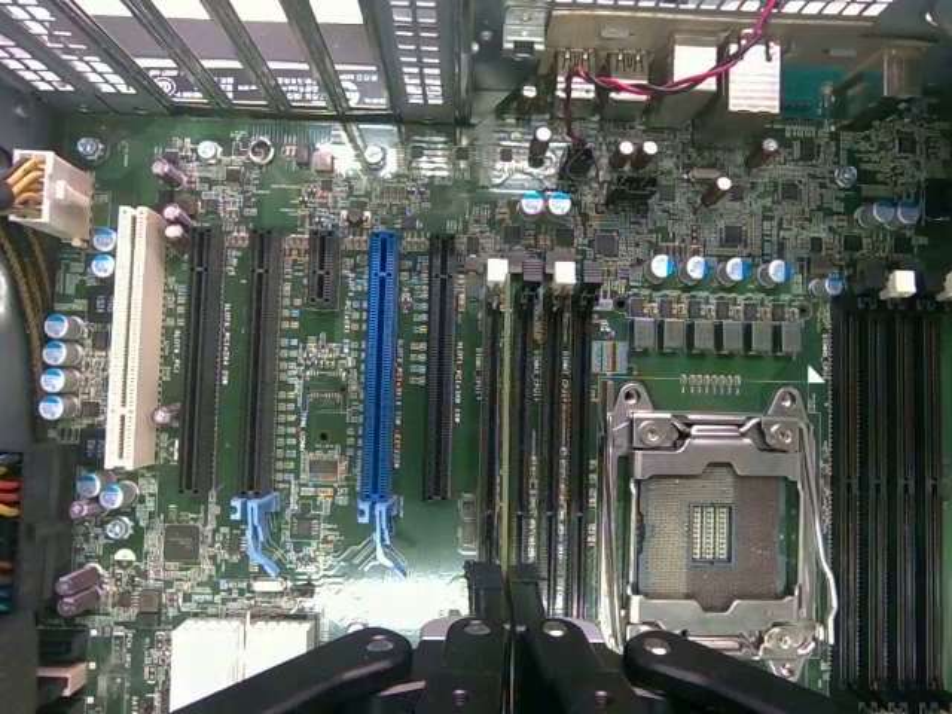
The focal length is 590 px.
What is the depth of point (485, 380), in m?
0.207
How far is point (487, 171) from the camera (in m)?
0.211
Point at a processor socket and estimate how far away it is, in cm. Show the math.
Position in the image: (714, 521)
Edge pixels: (601, 528), (821, 533)
Apparent size = sqrt((821 - 601)^2 + (533 - 528)^2) = 220 px
Actual size: about 7.8 cm
Depth = focal length * actual size / apparent size = 590 * 7.8 / 220 = 20.9 cm
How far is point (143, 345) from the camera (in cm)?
19.5
